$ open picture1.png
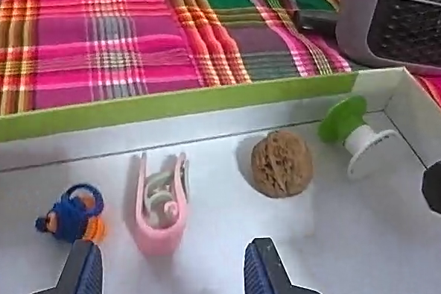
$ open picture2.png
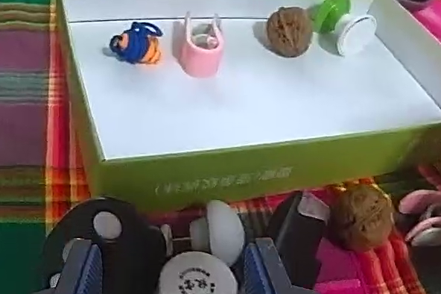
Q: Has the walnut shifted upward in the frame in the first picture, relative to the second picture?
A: No.
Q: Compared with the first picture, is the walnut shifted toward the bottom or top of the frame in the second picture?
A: Top.
